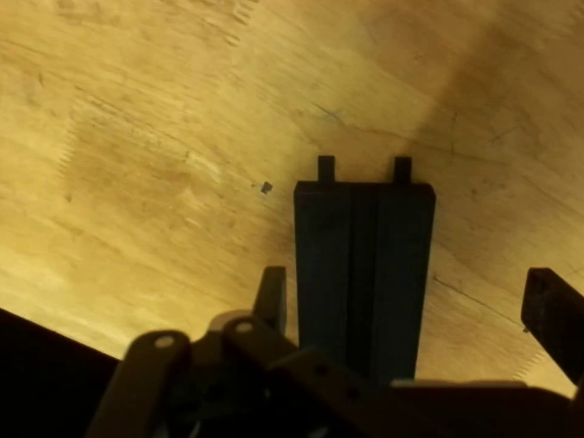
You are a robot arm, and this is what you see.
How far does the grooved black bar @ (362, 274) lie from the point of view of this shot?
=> 213 millimeters
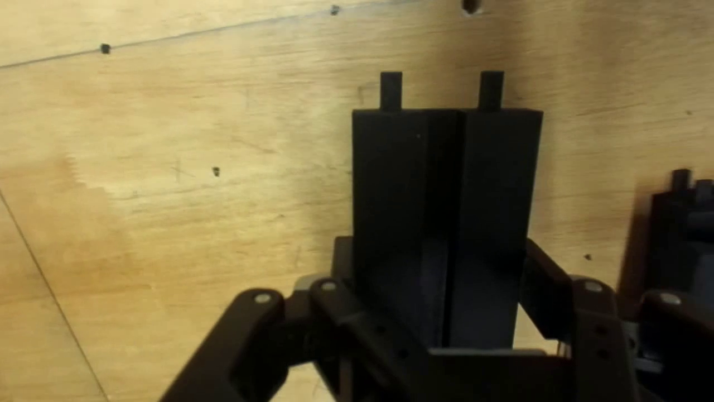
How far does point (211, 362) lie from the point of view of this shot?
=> 88 millimeters
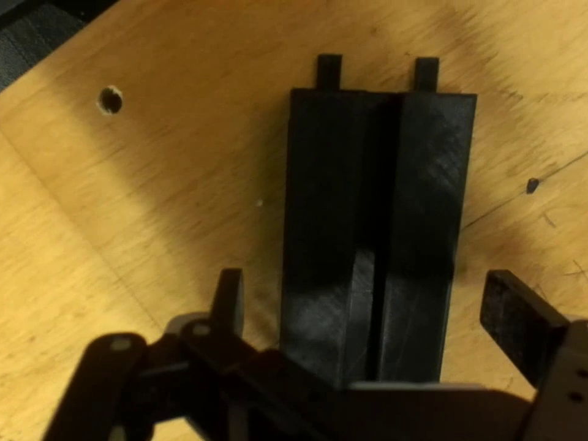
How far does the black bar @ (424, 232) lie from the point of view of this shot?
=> 164 millimeters
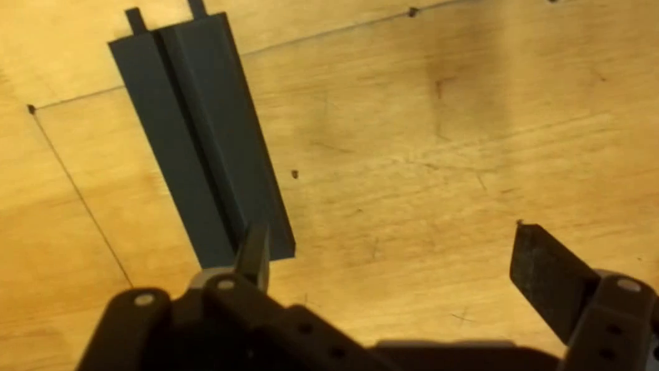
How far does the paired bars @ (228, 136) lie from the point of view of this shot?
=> 261 millimeters
